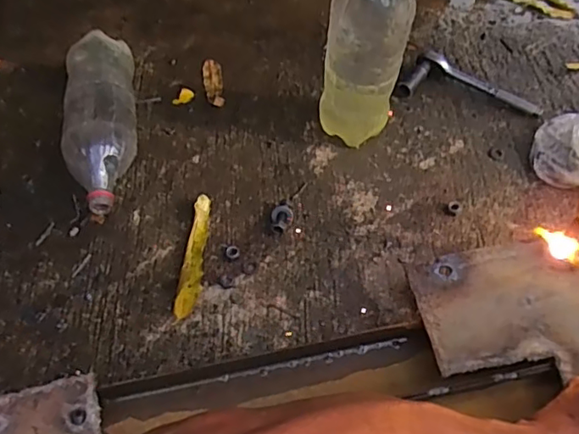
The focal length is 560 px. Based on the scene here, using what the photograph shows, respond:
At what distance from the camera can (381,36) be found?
60.4 centimetres

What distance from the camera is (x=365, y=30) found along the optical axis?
606 millimetres

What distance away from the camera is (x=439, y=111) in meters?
0.804

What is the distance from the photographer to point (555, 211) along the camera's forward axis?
702 mm

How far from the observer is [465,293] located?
0.593 meters

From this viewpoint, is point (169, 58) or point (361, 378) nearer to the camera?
point (361, 378)

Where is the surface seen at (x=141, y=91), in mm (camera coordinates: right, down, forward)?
(-219, -187, 833)

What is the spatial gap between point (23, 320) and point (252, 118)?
39.4 cm

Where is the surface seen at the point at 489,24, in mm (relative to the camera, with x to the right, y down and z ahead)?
(321, -309, 906)

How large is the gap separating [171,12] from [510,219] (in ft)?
2.062

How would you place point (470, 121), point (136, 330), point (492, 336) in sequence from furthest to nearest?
point (470, 121) → point (136, 330) → point (492, 336)

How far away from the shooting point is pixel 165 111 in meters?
0.808

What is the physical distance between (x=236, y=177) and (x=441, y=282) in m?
0.299

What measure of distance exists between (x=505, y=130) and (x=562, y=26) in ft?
0.841

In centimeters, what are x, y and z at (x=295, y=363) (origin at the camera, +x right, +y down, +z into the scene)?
(0.6, 15.5, 59.6)

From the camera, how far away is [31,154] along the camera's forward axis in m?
0.763

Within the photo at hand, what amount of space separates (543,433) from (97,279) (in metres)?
0.500

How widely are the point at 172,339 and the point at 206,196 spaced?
0.192 metres

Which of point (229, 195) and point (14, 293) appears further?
point (229, 195)

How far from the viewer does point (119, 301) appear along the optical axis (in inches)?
25.52

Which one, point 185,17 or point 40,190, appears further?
point 185,17

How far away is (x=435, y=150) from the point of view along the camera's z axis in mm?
764

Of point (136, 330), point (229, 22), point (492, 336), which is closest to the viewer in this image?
point (492, 336)
